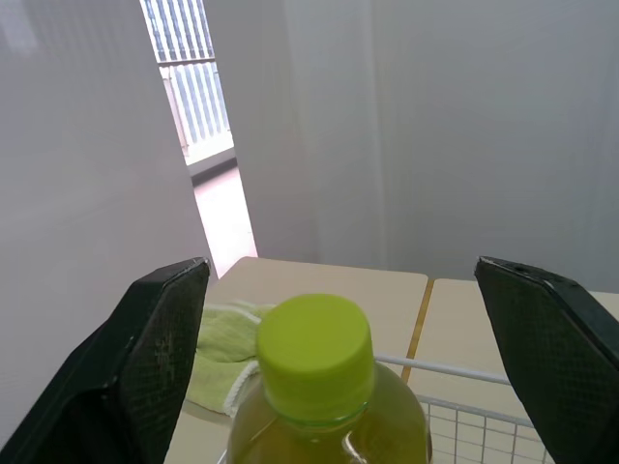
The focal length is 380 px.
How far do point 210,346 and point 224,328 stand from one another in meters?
0.032

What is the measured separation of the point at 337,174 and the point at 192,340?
0.800 meters

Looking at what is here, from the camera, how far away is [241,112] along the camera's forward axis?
836 millimetres

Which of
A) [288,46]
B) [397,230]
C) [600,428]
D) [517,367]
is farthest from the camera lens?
[397,230]

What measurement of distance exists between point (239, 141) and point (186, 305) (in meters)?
0.833

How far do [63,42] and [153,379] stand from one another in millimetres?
735

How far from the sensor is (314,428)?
0.080 meters

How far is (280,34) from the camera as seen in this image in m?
0.734

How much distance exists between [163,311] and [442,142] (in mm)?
844

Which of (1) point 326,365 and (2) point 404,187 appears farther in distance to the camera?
(2) point 404,187

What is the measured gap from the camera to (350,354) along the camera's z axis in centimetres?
7.5

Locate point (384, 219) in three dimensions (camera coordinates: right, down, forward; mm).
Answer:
(185, -31, 956)

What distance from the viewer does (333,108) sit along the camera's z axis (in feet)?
2.686

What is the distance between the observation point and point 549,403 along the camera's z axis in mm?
72

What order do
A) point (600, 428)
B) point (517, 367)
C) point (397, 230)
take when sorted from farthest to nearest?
point (397, 230), point (517, 367), point (600, 428)

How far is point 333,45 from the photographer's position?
2.565ft

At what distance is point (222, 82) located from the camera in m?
0.819

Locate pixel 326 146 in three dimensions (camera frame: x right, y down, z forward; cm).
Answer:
(3.5, -18.8, 83.5)

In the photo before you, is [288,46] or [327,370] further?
[288,46]

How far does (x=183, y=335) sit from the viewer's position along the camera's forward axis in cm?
8.0

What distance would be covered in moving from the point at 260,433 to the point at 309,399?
0.025 metres

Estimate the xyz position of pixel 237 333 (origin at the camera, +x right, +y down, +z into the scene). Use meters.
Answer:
(-0.098, 0.136, 0.509)

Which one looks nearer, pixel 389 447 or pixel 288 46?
pixel 389 447
